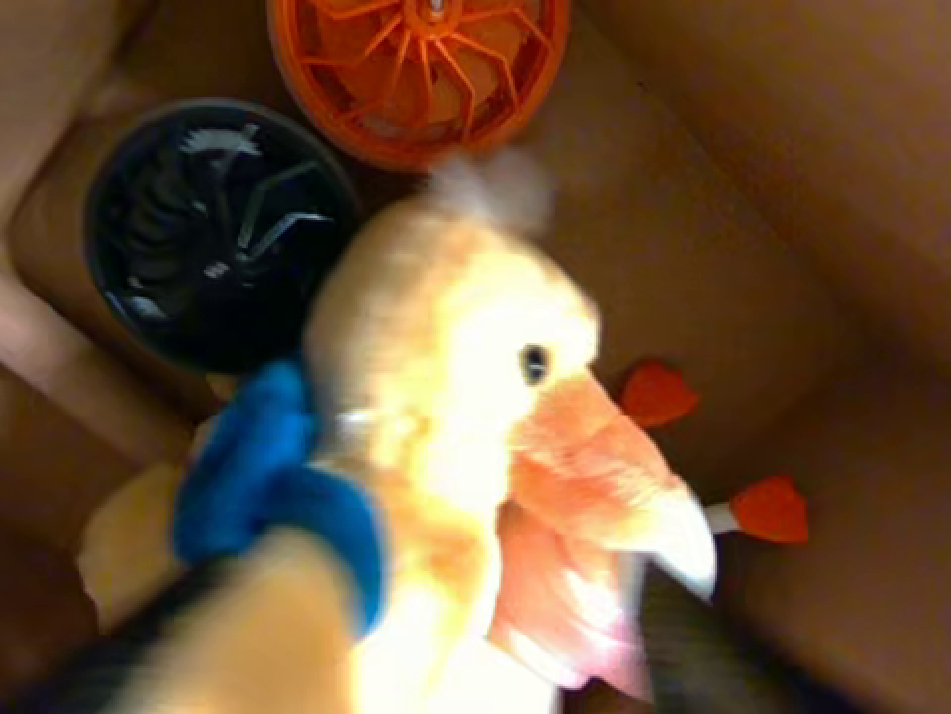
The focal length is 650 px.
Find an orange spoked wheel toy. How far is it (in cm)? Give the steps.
Location: (421, 76)
Endpoints: (288, 85), (549, 85)
Size in pixels = 549 - 288 = 261 px
True size ≈ 4.7 cm
Depth = focal length * true size / size in pixels = 650 * 4.7 / 261 = 11.7 cm
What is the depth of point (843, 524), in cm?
15.2
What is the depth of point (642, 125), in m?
0.145
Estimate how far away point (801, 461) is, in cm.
17.0
